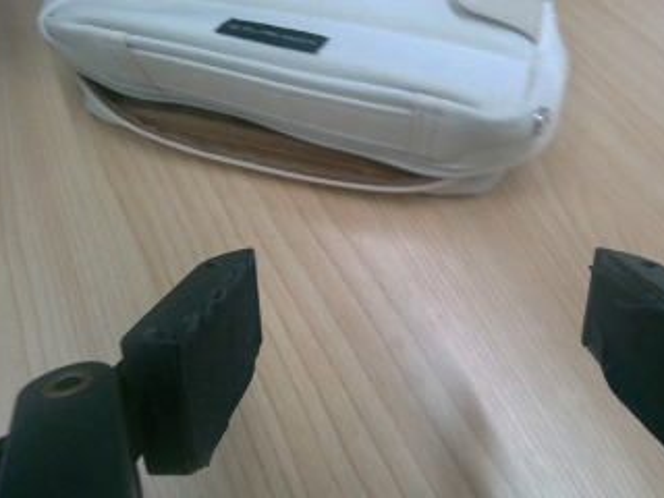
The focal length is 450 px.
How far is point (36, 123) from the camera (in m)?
0.216
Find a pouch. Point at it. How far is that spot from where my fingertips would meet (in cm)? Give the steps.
Where the fingertips would meet: pixel (418, 274), depth ≈ 11.2 cm
Pouch: pixel (328, 71), depth ≈ 16.4 cm
Ahead = object depth − fingertip depth = 16.4 − 11.2 = 5.2 cm
Right of the fingertips ≈ -2.8 cm
Down from the fingertips ≈ -7.1 cm
Distance = √(ahead² + right² + down²) = √(5.2² + (-2.8)² + (-7.1)²) = 9.2 cm
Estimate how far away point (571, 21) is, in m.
0.254
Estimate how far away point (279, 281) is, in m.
0.177
